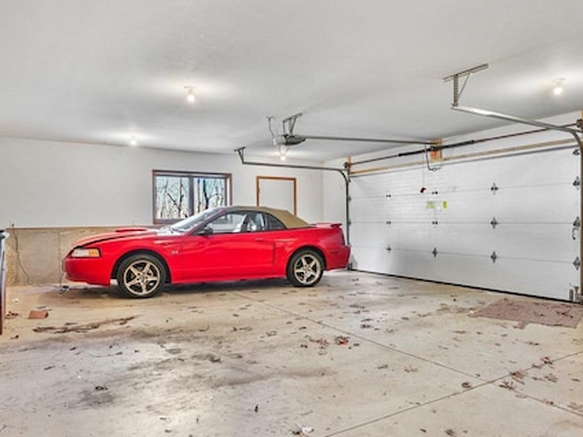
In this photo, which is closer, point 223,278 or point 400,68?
point 400,68

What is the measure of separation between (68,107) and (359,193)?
5644mm

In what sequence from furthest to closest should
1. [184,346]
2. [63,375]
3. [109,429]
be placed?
[184,346]
[63,375]
[109,429]

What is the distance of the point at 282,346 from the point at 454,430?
168 centimetres

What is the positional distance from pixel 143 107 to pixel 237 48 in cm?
234

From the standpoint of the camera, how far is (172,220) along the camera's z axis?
8.65 meters

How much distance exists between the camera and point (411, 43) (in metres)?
3.34

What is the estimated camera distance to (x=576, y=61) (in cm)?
368

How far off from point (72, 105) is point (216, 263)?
2.68m

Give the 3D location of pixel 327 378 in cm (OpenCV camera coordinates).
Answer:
(24, 106, 281)

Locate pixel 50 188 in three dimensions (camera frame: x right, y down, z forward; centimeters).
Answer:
(-415, -50, 751)

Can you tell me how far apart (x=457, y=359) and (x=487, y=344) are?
567 mm

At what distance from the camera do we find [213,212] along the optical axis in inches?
250

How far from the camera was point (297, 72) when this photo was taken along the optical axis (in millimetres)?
4057

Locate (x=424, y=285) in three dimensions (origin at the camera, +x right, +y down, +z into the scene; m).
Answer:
(2.20, 1.10, 6.96)

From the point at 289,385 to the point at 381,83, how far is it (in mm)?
3091

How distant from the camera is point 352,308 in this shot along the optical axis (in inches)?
199

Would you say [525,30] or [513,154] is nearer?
[525,30]

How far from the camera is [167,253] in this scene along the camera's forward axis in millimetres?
5810

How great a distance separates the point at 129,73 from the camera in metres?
4.12

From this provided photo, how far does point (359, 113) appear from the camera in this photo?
18.4 ft

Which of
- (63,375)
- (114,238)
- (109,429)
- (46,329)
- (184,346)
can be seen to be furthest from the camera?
(114,238)

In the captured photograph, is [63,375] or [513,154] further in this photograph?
[513,154]
